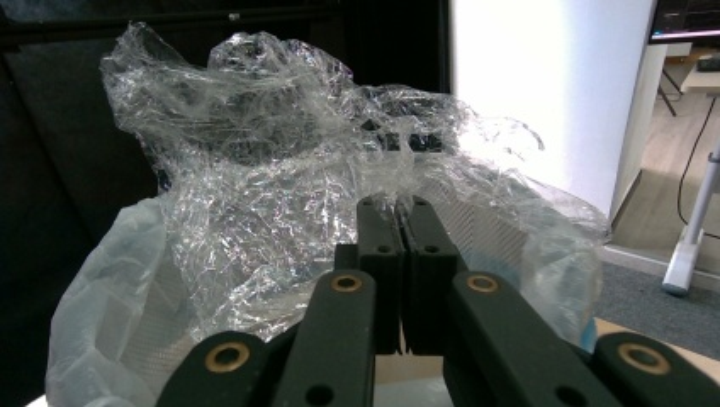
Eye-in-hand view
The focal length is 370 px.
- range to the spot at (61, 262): 103 centimeters
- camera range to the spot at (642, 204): 185 centimeters
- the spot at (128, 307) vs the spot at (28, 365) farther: The spot at (28, 365)
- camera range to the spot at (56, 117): 92 centimeters
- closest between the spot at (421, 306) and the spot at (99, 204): The spot at (421, 306)
